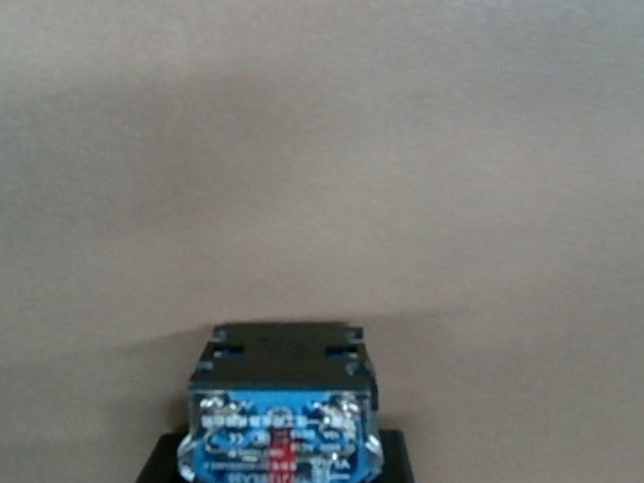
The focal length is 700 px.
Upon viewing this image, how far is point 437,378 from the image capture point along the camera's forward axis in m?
0.161

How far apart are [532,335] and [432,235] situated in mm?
35

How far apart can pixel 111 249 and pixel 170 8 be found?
0.051 meters

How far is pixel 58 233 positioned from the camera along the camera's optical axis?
0.143 meters

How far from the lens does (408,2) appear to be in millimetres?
137

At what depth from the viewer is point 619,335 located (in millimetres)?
163

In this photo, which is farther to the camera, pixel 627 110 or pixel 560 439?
pixel 560 439

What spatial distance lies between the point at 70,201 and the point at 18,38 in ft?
0.109

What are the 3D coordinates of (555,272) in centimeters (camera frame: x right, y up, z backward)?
(5.3, -0.7, -15.7)

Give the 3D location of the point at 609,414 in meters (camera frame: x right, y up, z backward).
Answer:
(0.070, -0.042, -0.169)

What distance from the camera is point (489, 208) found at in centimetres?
15.1

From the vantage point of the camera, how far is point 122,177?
141 mm

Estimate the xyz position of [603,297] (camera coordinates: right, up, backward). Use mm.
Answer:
(65, -13, -160)

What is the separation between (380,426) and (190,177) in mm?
72

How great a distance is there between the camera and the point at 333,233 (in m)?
0.149

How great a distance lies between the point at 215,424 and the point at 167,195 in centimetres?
4.7

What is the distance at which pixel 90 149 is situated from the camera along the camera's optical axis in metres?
0.139

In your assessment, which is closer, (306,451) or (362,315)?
(306,451)

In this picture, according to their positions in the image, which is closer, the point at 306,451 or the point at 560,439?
the point at 306,451

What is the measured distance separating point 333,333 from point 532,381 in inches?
2.02

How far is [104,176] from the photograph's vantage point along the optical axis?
0.461 feet
